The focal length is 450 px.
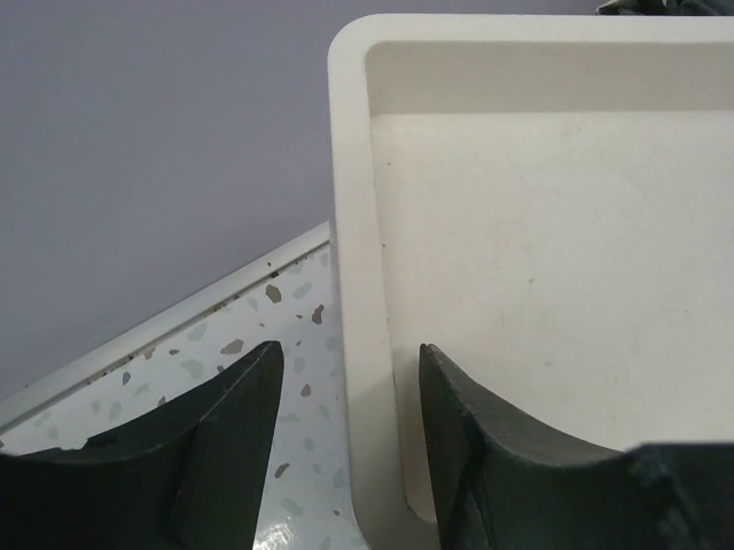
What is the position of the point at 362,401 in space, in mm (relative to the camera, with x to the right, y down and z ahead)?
(-3, 35, 127)

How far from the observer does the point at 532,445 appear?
0.228 feet

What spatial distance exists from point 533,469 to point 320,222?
445mm

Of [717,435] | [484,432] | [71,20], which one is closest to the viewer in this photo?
[484,432]

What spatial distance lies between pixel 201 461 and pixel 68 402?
37.5cm

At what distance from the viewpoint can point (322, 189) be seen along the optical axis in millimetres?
463

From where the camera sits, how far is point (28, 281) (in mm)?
329

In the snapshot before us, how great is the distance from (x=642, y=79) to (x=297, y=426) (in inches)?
12.99

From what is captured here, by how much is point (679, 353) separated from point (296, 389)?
0.29 meters

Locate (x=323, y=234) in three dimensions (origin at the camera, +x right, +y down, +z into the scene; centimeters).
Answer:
(-5.1, -4.5, 45.1)

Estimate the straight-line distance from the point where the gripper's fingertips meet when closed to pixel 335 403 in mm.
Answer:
248

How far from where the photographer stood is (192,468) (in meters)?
0.07

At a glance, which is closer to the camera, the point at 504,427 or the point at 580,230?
the point at 504,427

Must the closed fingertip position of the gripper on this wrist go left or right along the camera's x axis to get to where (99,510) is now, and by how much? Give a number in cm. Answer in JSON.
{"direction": "left", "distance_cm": 2.4}

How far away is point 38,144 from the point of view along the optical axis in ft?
1.00

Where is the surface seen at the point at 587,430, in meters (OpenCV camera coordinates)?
(0.073, 0.052, 0.152)

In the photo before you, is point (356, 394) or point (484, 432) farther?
point (356, 394)

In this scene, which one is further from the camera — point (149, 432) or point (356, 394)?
point (356, 394)

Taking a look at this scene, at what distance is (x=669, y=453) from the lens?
0.03 m

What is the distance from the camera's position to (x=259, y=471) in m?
0.12

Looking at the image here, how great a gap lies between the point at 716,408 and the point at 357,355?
13.2cm

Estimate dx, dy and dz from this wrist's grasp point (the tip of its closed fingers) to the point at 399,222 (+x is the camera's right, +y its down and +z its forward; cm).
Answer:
(1.8, -4.7, 3.0)

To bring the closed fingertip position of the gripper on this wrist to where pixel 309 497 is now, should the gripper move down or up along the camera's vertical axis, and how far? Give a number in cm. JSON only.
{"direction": "down", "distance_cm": 14.7}

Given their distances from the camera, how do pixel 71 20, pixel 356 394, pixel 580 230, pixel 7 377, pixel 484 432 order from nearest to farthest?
pixel 484 432 < pixel 356 394 < pixel 580 230 < pixel 71 20 < pixel 7 377

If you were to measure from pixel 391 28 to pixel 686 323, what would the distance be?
6.37 inches

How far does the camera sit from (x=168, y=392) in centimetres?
37.5

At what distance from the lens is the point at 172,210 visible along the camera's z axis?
37.2 centimetres
